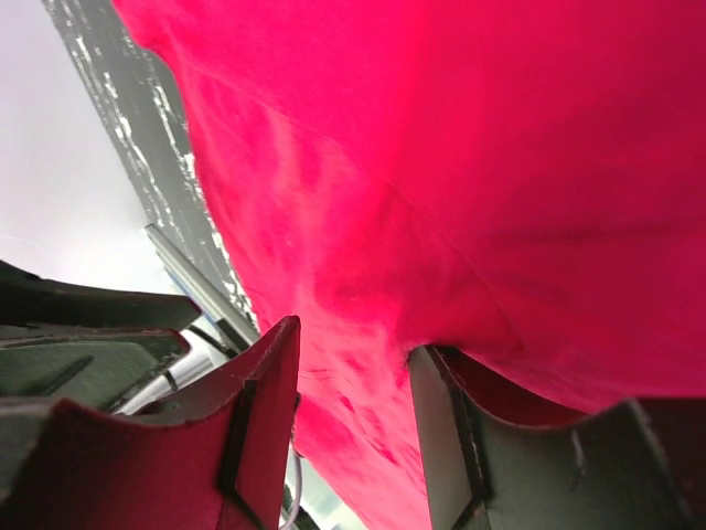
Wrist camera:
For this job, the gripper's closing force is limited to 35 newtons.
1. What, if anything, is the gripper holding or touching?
The gripper appears to be touching the bright pink-red cloth.
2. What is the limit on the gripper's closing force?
The closing force is limited to 35 newtons.
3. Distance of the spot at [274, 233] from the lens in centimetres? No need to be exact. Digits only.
19
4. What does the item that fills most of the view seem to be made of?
Soft fabric
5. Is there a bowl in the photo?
No, there is no bowl in view.
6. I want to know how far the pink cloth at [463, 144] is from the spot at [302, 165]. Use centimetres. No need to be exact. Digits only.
7
